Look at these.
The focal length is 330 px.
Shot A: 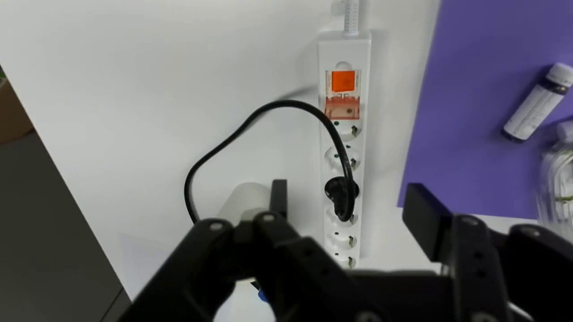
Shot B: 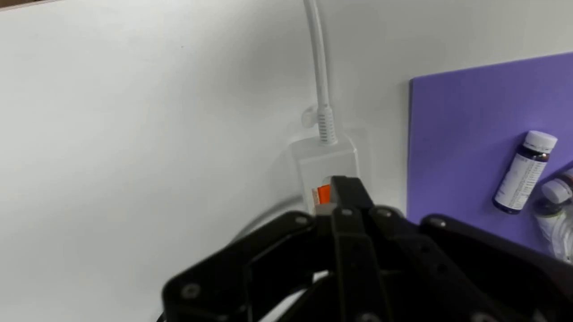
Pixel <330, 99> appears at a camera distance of 27 cm.
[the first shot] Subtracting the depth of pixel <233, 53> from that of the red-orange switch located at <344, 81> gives -5 cm.
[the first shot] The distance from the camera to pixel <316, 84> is 36 cm.
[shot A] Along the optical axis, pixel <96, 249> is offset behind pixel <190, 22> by 79 cm.
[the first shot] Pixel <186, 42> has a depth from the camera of 35 cm.
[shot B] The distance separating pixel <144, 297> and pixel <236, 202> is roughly 15 cm.
